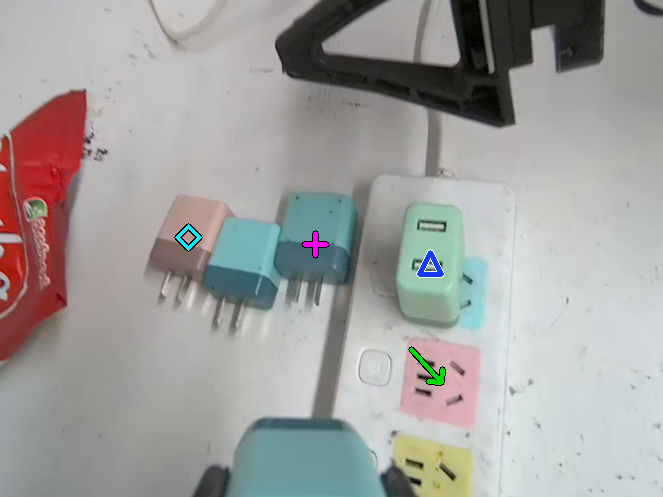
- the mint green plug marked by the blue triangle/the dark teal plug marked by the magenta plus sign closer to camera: The mint green plug.
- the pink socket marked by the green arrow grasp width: 34 millimeters.
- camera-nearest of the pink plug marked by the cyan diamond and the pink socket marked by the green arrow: The pink socket.
